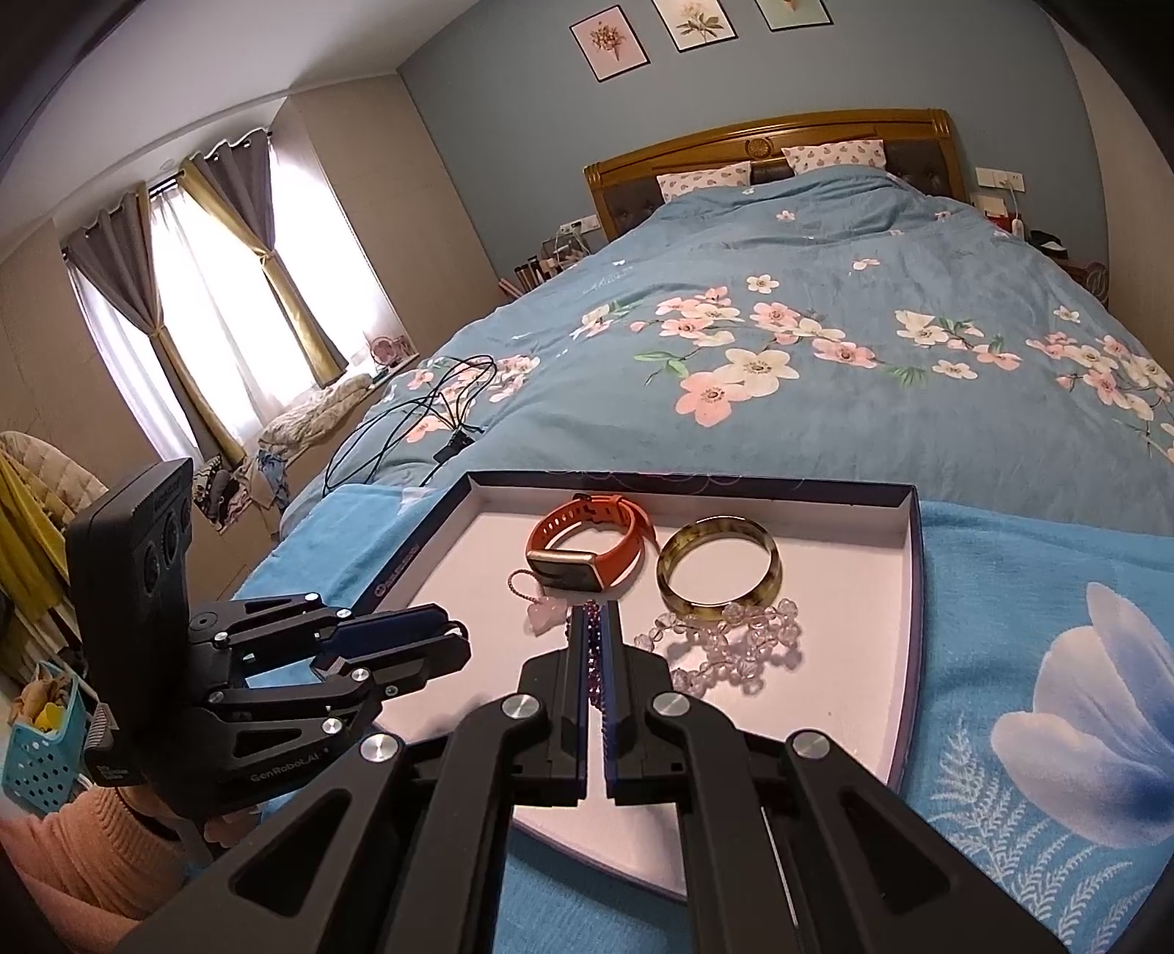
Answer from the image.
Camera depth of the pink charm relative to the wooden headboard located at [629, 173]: closer.
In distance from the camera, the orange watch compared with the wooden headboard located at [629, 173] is closer.
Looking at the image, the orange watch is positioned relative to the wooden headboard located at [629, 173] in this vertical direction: down.
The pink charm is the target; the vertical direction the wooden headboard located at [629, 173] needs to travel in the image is down.
